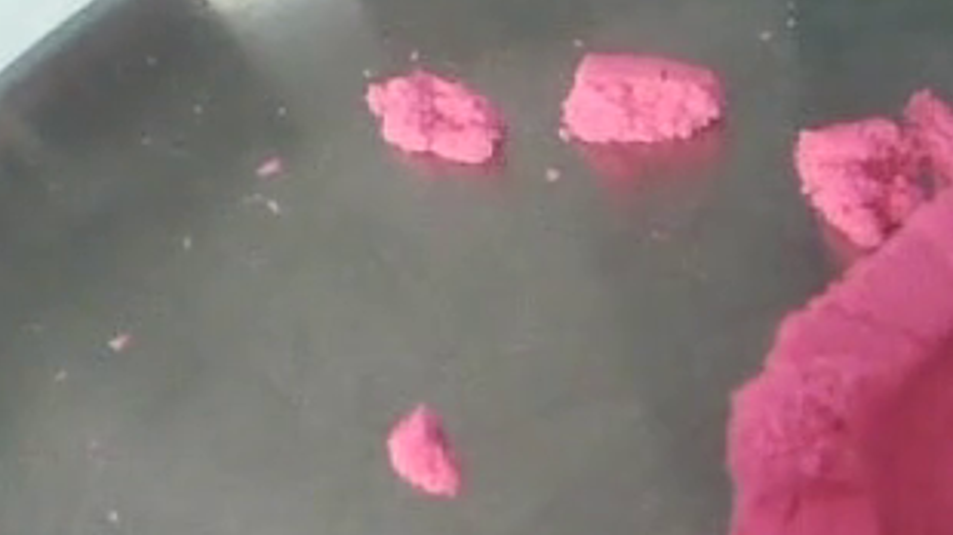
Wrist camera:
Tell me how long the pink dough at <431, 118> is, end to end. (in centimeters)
Looks like 1.6 centimeters.
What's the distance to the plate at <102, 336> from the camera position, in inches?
6.3 inches from the camera.
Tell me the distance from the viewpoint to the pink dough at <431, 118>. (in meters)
Roughly 0.164 meters.
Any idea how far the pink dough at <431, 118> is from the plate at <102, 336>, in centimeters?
The distance is about 4.2 centimeters.
